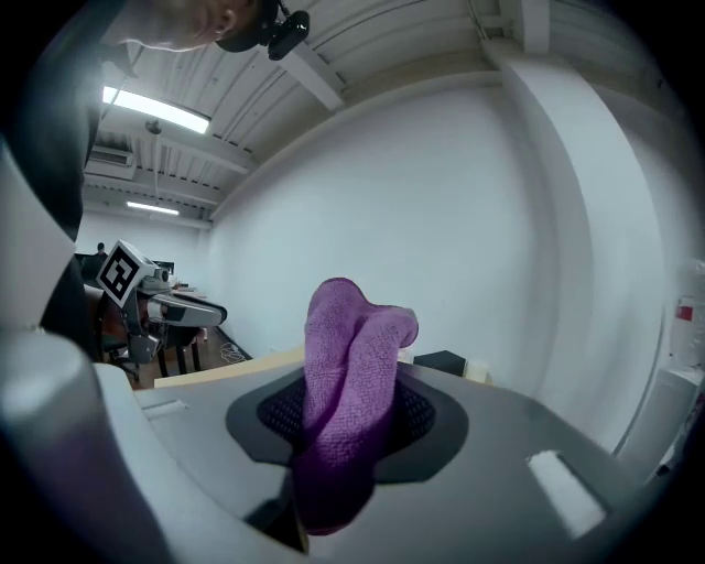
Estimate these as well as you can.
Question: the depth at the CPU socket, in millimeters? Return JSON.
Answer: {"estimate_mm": null}

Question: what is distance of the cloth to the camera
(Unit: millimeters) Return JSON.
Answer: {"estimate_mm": 74}

